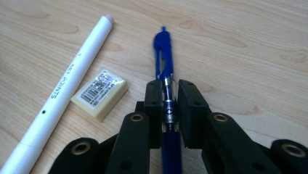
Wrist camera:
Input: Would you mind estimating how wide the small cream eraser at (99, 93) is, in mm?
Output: 30mm
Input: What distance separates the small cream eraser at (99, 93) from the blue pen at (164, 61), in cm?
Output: 4.8cm
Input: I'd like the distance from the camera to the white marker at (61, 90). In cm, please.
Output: 10.5cm
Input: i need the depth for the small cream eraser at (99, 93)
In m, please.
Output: 0.102m
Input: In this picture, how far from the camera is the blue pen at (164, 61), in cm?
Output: 10.8cm
